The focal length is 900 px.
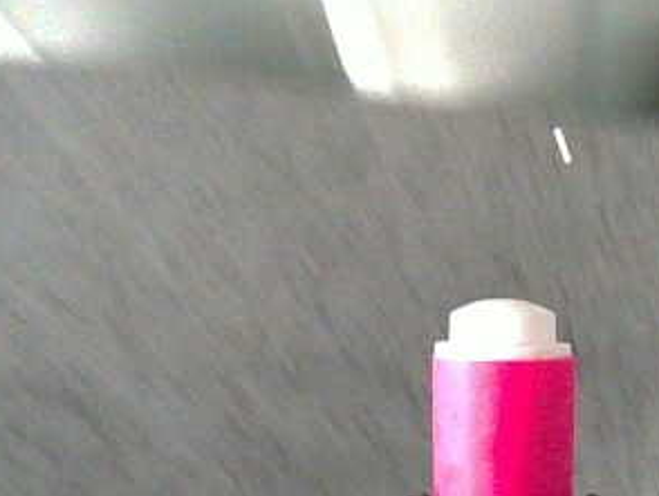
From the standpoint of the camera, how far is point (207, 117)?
34.1 cm

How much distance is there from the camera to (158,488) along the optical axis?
0.864 ft

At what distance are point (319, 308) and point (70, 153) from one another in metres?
0.127

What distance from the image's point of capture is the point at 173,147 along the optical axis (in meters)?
0.337

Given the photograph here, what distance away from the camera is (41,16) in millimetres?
355

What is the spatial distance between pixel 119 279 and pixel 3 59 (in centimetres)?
13.0

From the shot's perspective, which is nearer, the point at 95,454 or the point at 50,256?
the point at 95,454

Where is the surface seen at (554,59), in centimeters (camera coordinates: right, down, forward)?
(8.0, -6.7, 31.8)

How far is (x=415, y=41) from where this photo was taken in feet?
0.992

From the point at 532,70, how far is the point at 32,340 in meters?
0.196

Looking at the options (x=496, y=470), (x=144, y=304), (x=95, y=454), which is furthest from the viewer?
(x=144, y=304)

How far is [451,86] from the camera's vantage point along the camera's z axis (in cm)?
32.1

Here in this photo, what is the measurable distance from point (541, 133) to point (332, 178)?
0.235ft

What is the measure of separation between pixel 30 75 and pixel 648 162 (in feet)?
0.808

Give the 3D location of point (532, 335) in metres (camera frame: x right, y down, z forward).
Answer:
(0.021, 0.009, 0.091)

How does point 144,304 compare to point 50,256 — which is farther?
point 50,256

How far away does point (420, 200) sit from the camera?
0.295 m

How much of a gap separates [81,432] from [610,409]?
16.1cm

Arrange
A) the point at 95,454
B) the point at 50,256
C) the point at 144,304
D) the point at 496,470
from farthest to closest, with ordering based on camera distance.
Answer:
the point at 50,256 > the point at 144,304 > the point at 95,454 > the point at 496,470

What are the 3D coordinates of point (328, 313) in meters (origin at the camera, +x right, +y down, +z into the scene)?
(0.000, 0.021, 0.281)

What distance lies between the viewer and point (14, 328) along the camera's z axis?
1.019ft

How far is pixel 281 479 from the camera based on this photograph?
0.835 ft

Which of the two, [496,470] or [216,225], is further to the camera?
[216,225]
